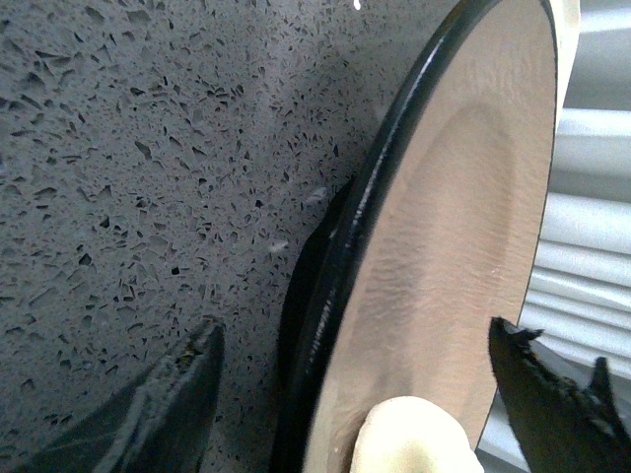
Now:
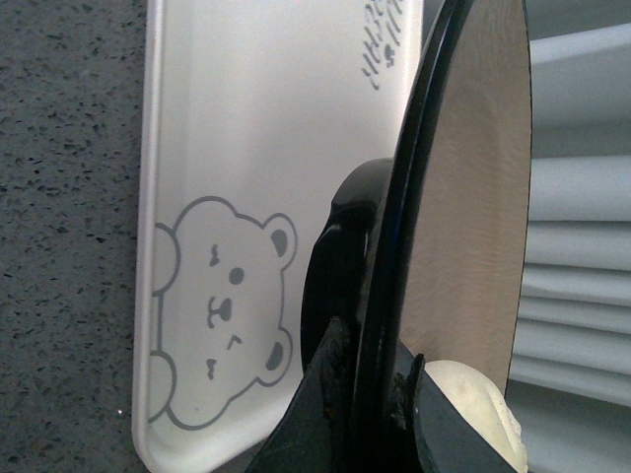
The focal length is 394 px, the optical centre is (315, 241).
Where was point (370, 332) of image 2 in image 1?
on the gripper
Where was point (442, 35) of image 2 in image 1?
on the gripper
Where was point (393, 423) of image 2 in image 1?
on the gripper
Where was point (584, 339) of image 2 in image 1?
out of view
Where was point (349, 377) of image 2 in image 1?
on the gripper
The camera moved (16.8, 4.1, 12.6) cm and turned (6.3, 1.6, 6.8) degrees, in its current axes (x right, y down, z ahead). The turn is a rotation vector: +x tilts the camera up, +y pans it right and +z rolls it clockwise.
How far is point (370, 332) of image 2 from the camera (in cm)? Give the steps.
Same point in image 1: it moves with the camera, so can't triangulate
Depth by eye ~ 6.7 cm
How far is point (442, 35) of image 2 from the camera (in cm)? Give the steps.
Same point in image 1: it moves with the camera, so can't triangulate
Depth by eye ~ 7.1 cm
